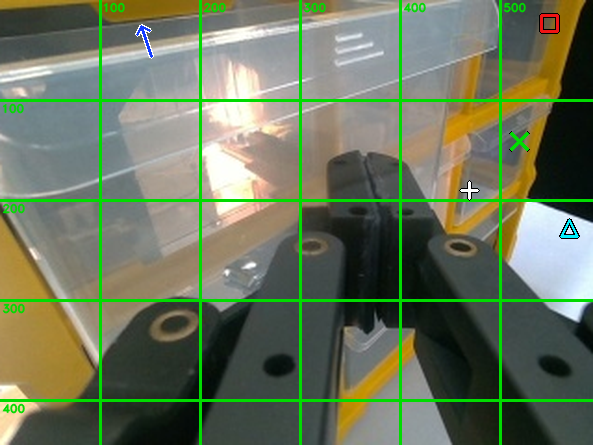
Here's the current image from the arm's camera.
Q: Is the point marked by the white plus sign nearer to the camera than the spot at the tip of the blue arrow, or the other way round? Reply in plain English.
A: The spot at the tip of the blue arrow, by the look of it.
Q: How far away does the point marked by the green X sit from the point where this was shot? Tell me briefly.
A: 12.9 inches or so.
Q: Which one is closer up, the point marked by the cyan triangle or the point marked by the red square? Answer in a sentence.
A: I'd say the point marked by the red square.
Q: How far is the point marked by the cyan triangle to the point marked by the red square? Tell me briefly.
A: ~12.1 inches
